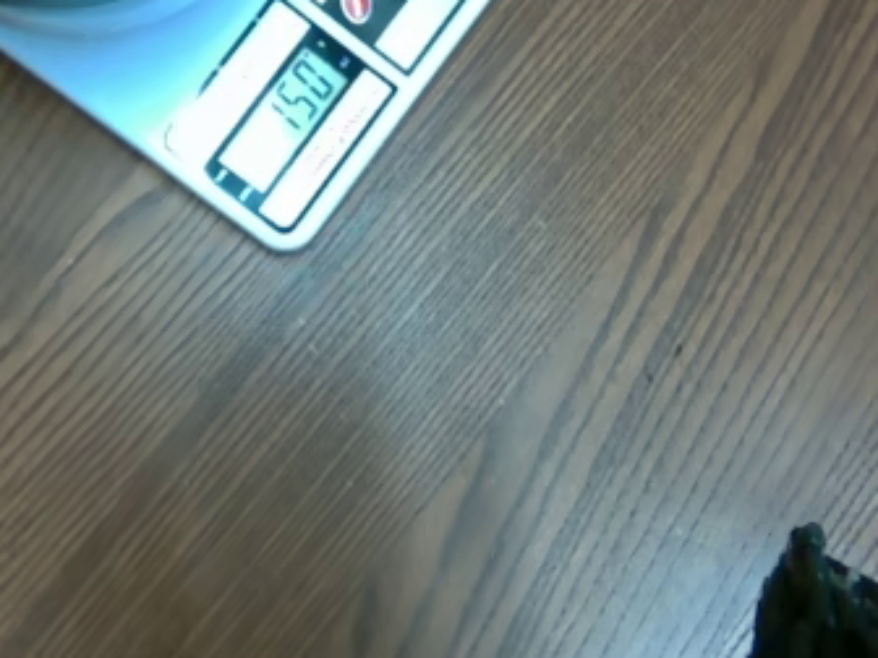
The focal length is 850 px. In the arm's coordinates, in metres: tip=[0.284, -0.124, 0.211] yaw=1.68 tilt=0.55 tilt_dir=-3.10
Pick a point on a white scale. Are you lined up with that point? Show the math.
White scale: at (252, 71)
Where the gripper would land: (338, 433)
Offset right in the picture ≈ -0.032 m
Offset up in the picture ≈ 0.127 m
Picture right, in the arm's axes = (cos(yaw), sin(yaw)) = (cos(1.68), sin(1.68)) = (-0.109, 0.994)
Picture up, in the arm's axes = (-sin(yaw), cos(yaw)) = (-0.994, -0.109)
Move = offset right × picture right + offset up × picture up = -0.032 × (-0.109, 0.994) + 0.127 × (-0.994, -0.109) = (-0.123, -0.046) m
New position = tip + move = (0.284, -0.124) + (-0.123, -0.046) = (0.161, -0.170) m
Distance to move = √((-0.123)² + (-0.046)²) = 0.131 m
Lined up (within 0.02 m)? 0.131 ≥ 0.02, so no
